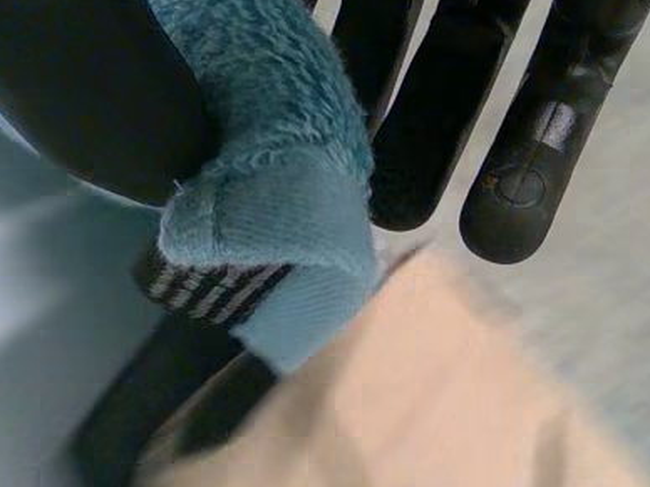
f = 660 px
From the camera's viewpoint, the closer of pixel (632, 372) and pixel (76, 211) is pixel (76, 211).
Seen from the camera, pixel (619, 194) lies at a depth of 56 centimetres.
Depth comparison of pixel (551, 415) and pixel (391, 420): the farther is pixel (551, 415).
